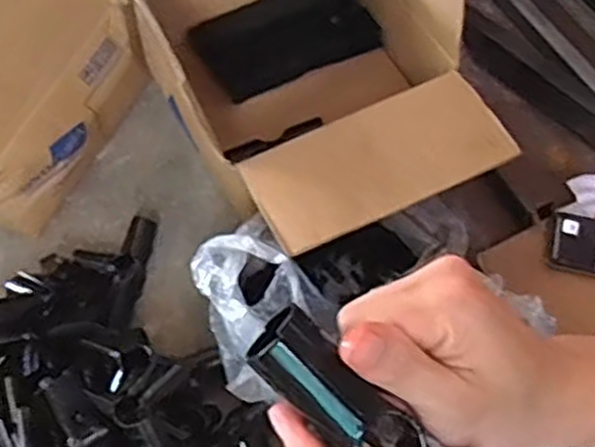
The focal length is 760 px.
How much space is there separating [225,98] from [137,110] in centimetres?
11.8

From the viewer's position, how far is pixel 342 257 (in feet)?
2.865

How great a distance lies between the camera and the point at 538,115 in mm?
948

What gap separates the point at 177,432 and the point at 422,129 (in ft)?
1.266

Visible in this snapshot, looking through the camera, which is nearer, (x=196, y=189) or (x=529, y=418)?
(x=529, y=418)

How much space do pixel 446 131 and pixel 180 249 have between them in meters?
0.346

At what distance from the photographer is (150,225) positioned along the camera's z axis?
0.903 meters

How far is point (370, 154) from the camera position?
784 millimetres

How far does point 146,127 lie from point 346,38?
0.958 feet

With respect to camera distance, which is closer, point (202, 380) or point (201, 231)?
point (202, 380)

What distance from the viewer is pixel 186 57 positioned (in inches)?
40.61

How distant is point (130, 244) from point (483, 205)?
1.370ft

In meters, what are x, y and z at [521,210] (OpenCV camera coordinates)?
(0.259, -0.015, 0.858)

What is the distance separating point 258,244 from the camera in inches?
29.46

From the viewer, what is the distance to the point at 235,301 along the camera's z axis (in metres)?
0.741

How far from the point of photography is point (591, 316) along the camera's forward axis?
80.7cm

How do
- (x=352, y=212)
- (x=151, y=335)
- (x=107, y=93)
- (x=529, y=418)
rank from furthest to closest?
(x=107, y=93) → (x=151, y=335) → (x=352, y=212) → (x=529, y=418)

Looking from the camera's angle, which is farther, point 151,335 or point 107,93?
point 107,93

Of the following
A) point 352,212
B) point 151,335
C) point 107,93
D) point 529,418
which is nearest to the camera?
point 529,418

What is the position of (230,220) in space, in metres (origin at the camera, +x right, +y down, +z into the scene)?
(-0.080, -0.004, 0.917)

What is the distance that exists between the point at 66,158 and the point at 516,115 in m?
0.564

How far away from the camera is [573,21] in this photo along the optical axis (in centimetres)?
98.8

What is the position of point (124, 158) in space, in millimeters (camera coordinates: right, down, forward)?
(-222, -84, 990)
